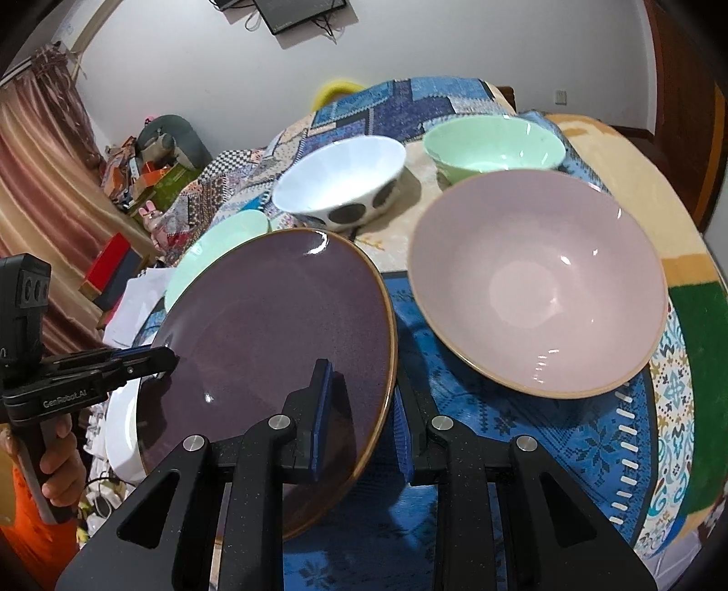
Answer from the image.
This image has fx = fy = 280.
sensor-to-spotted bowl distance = 12 inches
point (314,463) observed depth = 3 inches
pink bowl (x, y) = (537,282)
